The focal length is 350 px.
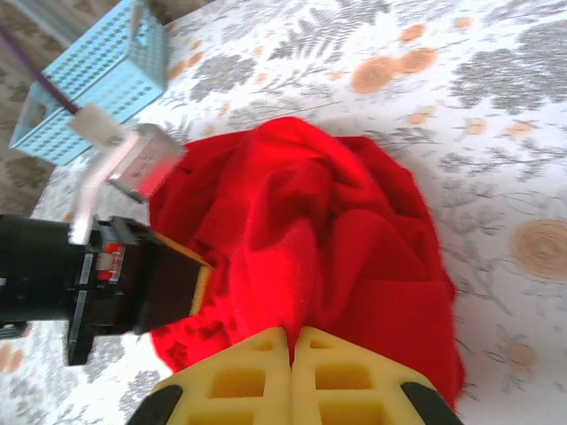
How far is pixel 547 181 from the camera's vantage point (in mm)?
224

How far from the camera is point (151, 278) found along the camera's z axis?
202 millimetres

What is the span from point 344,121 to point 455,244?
16.0cm

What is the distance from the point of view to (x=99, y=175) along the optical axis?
18.1 cm

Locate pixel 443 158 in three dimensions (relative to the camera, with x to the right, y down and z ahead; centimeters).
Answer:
(12.2, -4.1, 26.7)

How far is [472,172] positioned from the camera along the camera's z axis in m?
0.25

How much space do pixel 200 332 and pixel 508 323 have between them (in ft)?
0.66

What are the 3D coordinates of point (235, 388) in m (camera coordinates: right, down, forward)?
(-0.011, 0.037, 0.073)

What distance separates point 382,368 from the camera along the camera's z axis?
0.223ft

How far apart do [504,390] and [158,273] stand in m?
0.21

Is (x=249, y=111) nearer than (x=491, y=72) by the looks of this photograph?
No

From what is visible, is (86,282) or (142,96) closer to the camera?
(86,282)

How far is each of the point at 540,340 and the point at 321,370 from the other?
18.7 cm

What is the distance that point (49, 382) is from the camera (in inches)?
15.80

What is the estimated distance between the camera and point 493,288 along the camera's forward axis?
0.21m

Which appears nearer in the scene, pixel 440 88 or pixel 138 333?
pixel 138 333

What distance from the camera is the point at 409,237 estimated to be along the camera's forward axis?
0.721 ft
